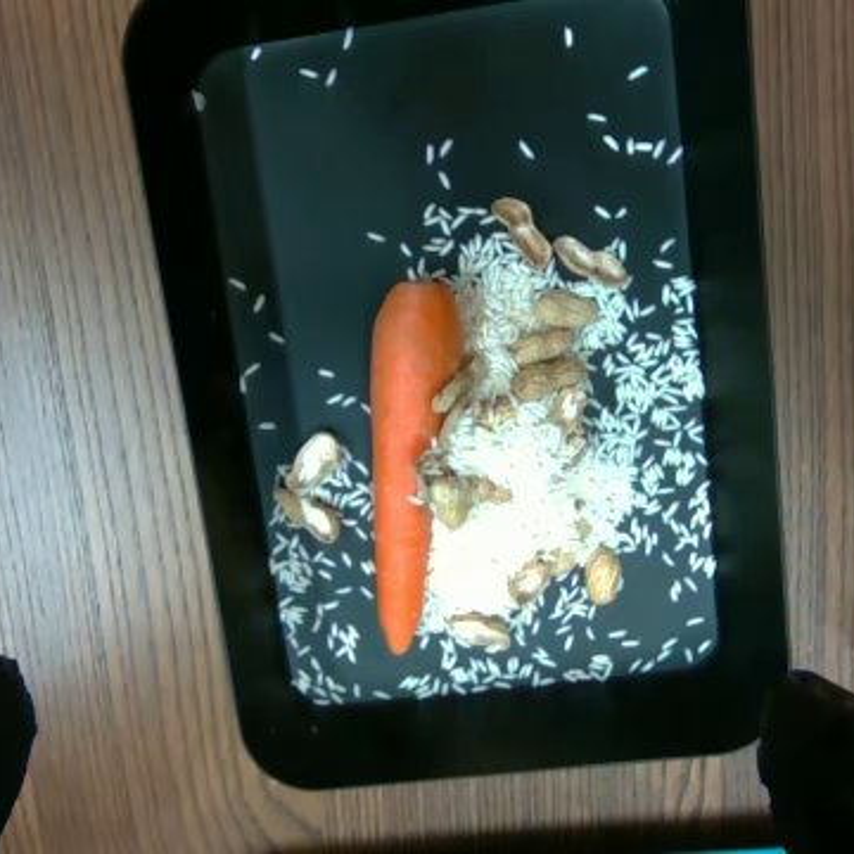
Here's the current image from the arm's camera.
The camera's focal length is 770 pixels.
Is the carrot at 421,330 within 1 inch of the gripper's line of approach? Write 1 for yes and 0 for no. 1
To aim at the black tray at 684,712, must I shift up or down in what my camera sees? down
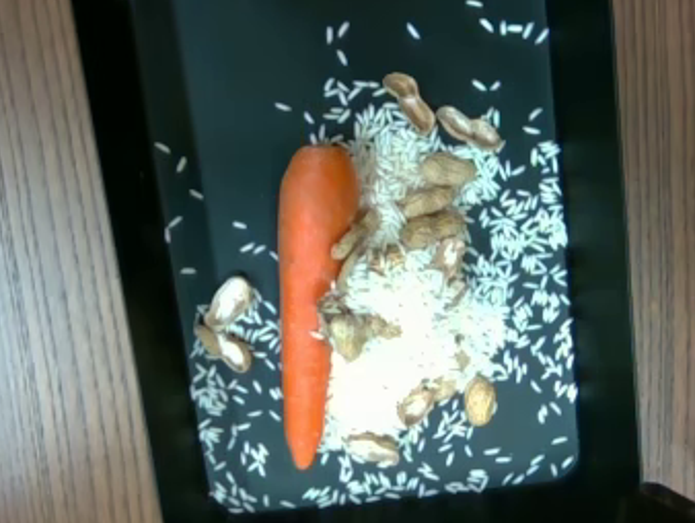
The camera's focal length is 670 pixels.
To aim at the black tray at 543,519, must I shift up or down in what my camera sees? down
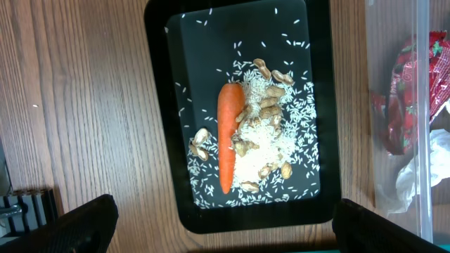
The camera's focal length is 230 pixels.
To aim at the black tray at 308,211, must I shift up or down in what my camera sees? down
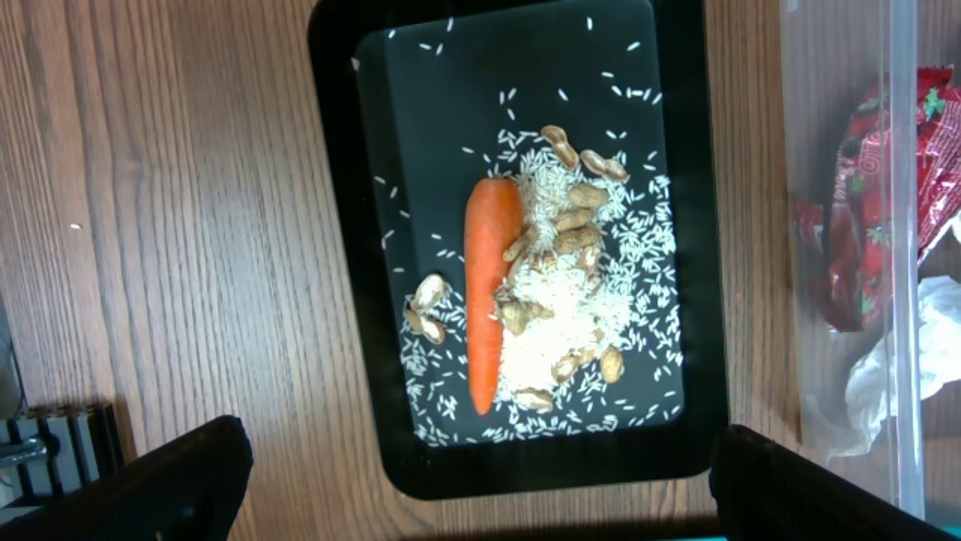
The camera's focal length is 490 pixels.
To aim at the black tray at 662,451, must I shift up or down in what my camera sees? down
